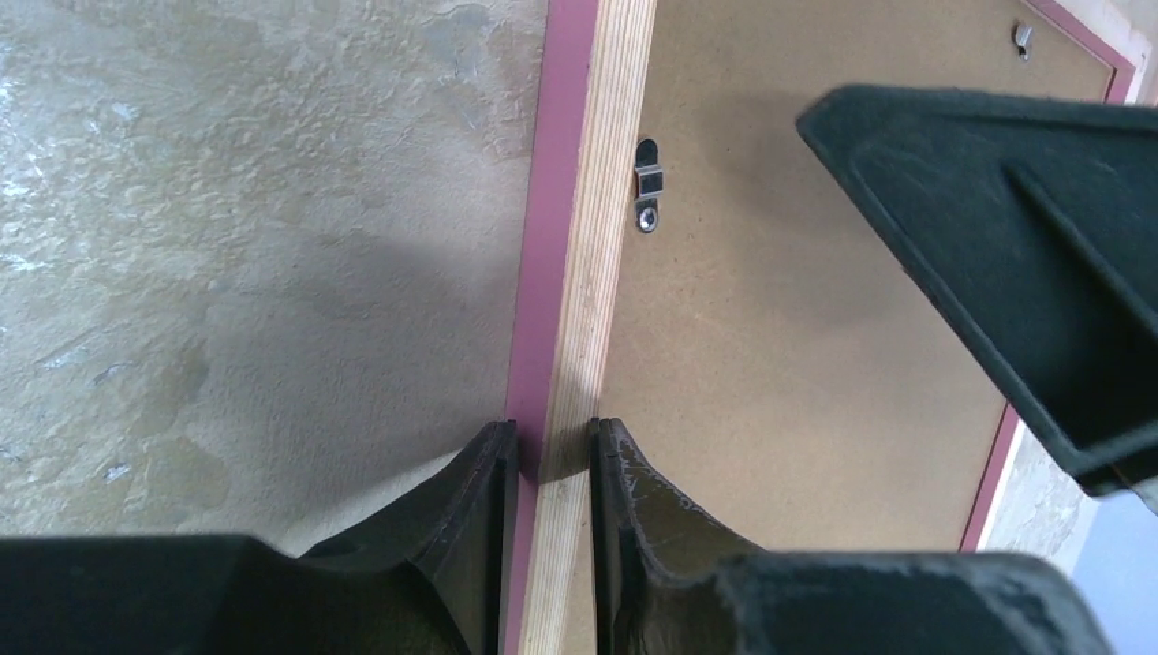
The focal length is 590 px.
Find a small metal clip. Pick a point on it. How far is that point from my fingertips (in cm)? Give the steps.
Where the fingertips would meet: at (556, 432), depth: about 14.8 cm
Small metal clip: at (649, 173), depth: about 15.0 cm
Forward = object depth - fingertip depth = 15.0 - 14.8 = 0.2 cm
Right of the fingertips: about 2.3 cm
Down from the fingertips: about -6.6 cm
Distance = sqrt(forward^2 + right^2 + down^2) = sqrt(0.2^2 + 2.3^2 + (-6.6)^2) = 7.0 cm
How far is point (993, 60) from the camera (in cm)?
23.4
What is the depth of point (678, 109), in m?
0.15
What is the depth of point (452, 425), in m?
0.15
